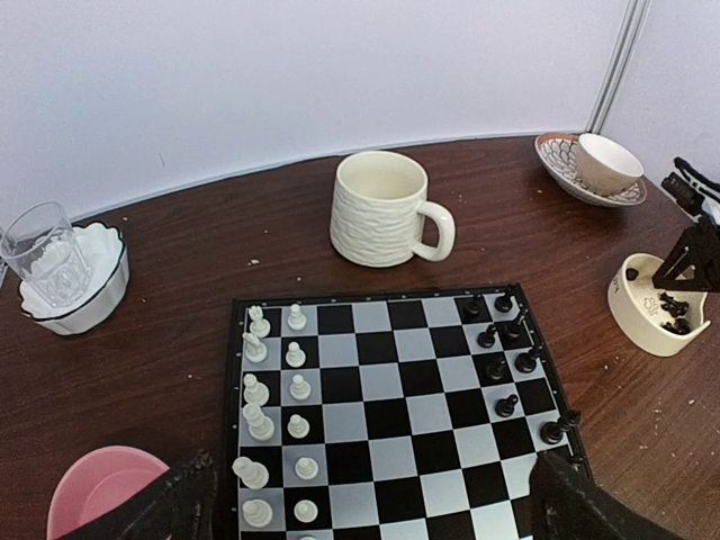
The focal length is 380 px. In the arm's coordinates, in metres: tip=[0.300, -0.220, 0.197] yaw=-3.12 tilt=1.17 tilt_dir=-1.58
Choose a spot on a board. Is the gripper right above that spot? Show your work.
Board: pixel (416, 452)
Spot straight below the gripper: (357, 530)
Offset right in the image ≈ 0.042 m
Offset up in the image ≈ 0.058 m
Image right, in the arm's axes = (cos(yaw), sin(yaw)) = (cos(-3.12), sin(-3.12)) = (-1.000, -0.022)
Image up, in the arm's axes = (-sin(yaw), cos(yaw)) = (0.022, -1.000)
Move = offset right × image right + offset up × image up = 0.042 × (-1.000, -0.022) + 0.058 × (0.022, -1.000) = (-0.041, -0.059) m
Goal = tip + move = (0.300, -0.220) + (-0.041, -0.059) = (0.259, -0.279) m
Distance to move = √((-0.041)² + (-0.059)²) = 0.072 m
Lined up (within 0.02 m)? 0.072 ≥ 0.02, so no
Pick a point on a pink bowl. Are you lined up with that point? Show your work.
Pink bowl: pixel (108, 475)
Spot straight below the gripper: (357, 530)
Offset right in the image ≈ -0.195 m
Offset up in the image ≈ 0.013 m
Image right, in the arm's axes = (cos(yaw), sin(yaw)) = (cos(-3.12), sin(-3.12)) = (-1.000, -0.022)
Image up, in the arm's axes = (-sin(yaw), cos(yaw)) = (0.022, -1.000)
Move = offset right × image right + offset up × image up = -0.195 × (-1.000, -0.022) + 0.013 × (0.022, -1.000) = (0.195, -0.009) m
Goal = tip + move = (0.300, -0.220) + (0.195, -0.009) = (0.495, -0.229) m
Distance to move = √(0.195² + (-0.009)²) = 0.195 m
Lined up (within 0.02 m)? 0.195 ≥ 0.02, so no
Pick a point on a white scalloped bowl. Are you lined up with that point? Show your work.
White scalloped bowl: pixel (101, 242)
Spot straight below the gripper: (357, 530)
Offset right in the image ≈ -0.299 m
Offset up in the image ≈ 0.247 m
Image right, in the arm's axes = (cos(yaw), sin(yaw)) = (cos(-3.12), sin(-3.12)) = (-1.000, -0.022)
Image up, in the arm's axes = (-sin(yaw), cos(yaw)) = (0.022, -1.000)
Move = offset right × image right + offset up × image up = -0.299 × (-1.000, -0.022) + 0.247 × (0.022, -1.000) = (0.304, -0.240) m
Goal = tip + move = (0.300, -0.220) + (0.304, -0.240) = (0.604, -0.460) m
Distance to move = √(0.304² + (-0.240)²) = 0.387 m
Lined up (within 0.02 m)? 0.387 ≥ 0.02, so no
